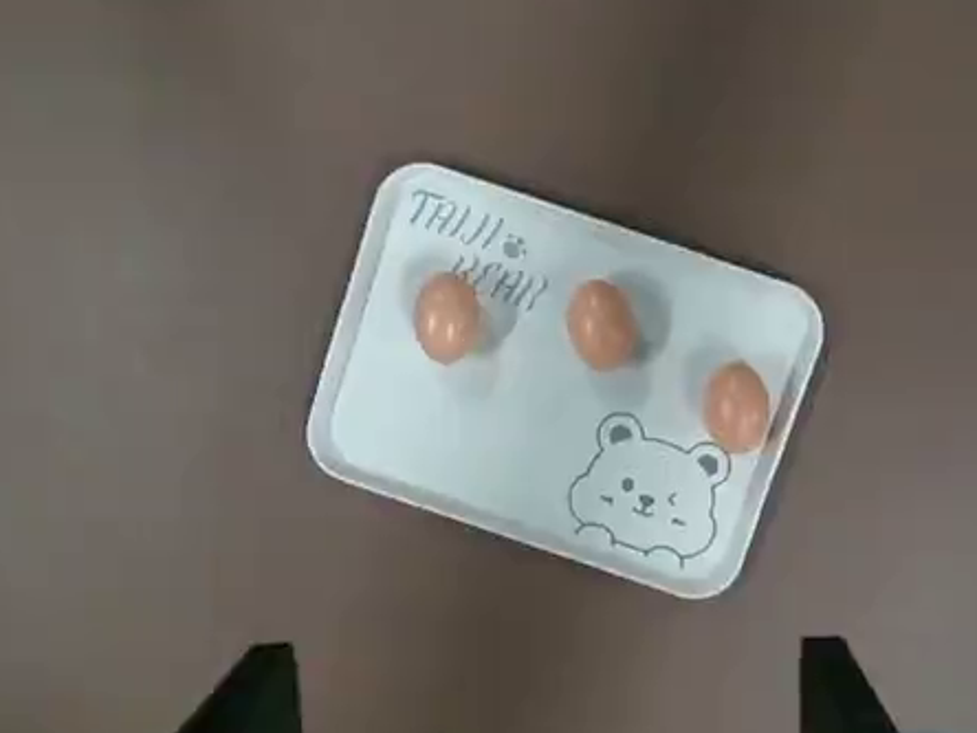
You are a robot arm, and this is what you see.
**Question:** Can you confirm the jaws are lined up with the bear drawing to within 2 in?
[1] Yes
[2] No
**Answer:** 2

**Question:** How far left/right, up/down and in/out from the fingertips is the orange-brown egg at [447, 307]?
[1] 4 in right, then 1 in up, then 15 in forward
[2] 4 in left, then 1 in down, then 15 in forward
[3] 4 in right, then 1 in down, then 15 in forward
[4] 4 in left, then 1 in up, then 15 in forward
**Answer:** 4

**Question:** Can you tell me the distance from the gripper's fingers to the tray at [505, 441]?
[1] 6 in
[2] 3 in
[3] 17 in
[4] 10 in
**Answer:** 3

